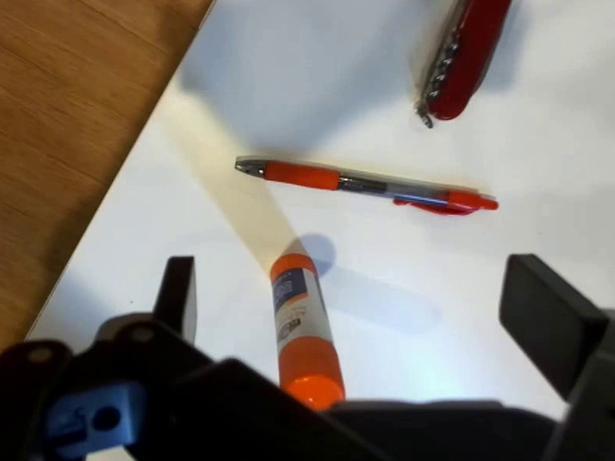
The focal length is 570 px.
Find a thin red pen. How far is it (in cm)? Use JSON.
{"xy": [365, 186], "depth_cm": 30.4}
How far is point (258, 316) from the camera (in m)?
0.349
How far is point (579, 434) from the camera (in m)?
0.079
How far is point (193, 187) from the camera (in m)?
0.315
